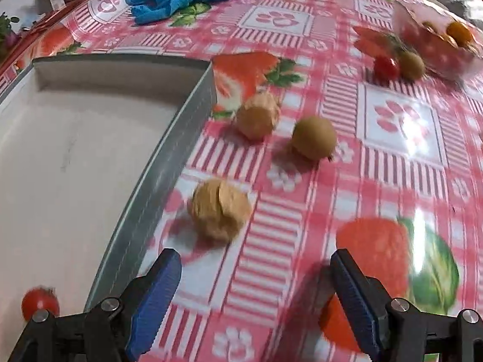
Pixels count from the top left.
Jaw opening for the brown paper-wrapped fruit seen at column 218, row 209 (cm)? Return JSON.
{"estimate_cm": 2.7}
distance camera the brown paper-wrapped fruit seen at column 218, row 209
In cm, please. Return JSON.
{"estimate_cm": 11.1}
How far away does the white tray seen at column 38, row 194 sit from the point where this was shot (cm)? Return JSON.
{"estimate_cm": 13.4}
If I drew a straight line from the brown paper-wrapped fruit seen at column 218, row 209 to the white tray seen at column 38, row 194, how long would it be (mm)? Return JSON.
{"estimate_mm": 137}
